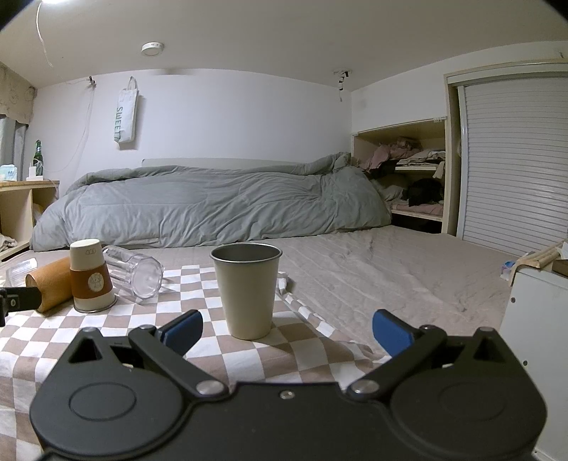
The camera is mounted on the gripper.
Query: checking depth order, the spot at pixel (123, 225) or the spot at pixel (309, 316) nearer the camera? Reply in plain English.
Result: In the depth comparison of the spot at pixel (123, 225) and the spot at pixel (309, 316), the closer one is the spot at pixel (309, 316).
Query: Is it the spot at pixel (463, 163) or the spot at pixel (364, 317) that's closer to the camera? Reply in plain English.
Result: Checking the spot at pixel (463, 163) against the spot at pixel (364, 317), the one with less depth is the spot at pixel (364, 317).
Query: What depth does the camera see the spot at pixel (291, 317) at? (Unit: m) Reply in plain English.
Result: Along the camera's viewing axis, the spot at pixel (291, 317) is 0.353 m out.
